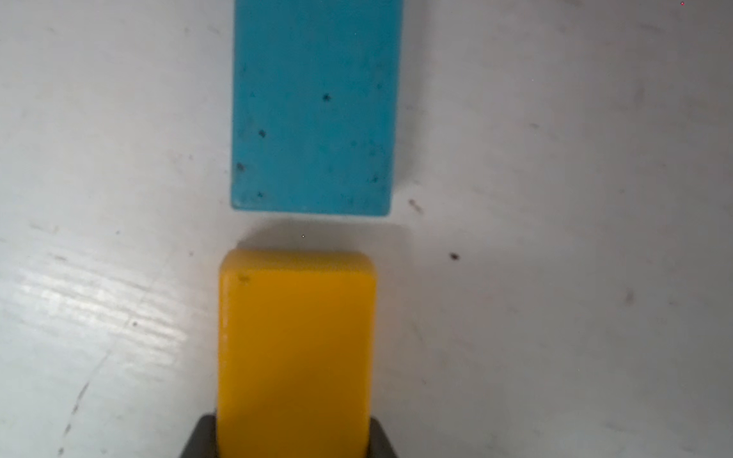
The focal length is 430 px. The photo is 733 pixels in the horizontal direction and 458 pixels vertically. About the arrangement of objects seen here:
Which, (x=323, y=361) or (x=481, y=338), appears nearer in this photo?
(x=323, y=361)

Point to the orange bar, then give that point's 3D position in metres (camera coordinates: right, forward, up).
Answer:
(295, 334), at (-0.013, 0.078, -0.018)

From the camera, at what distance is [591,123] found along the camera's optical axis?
0.098 metres

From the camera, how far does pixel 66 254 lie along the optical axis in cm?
8.3

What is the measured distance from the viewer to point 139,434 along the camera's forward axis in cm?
9.4

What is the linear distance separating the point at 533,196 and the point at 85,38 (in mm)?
97

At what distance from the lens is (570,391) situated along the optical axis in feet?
0.358

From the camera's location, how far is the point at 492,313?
10.3 cm

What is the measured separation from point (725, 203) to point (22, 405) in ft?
0.519

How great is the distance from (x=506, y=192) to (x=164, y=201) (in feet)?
0.236

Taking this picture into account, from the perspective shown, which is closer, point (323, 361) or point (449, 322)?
point (323, 361)

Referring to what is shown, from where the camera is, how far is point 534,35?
93mm

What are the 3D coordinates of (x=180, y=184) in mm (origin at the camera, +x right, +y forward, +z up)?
(-39, 85, 9)

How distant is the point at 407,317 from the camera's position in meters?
0.100

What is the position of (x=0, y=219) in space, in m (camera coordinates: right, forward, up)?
(-0.078, 0.078, 0.001)

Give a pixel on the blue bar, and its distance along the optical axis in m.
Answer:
(319, 16), 0.073 m

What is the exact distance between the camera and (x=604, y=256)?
0.104 metres
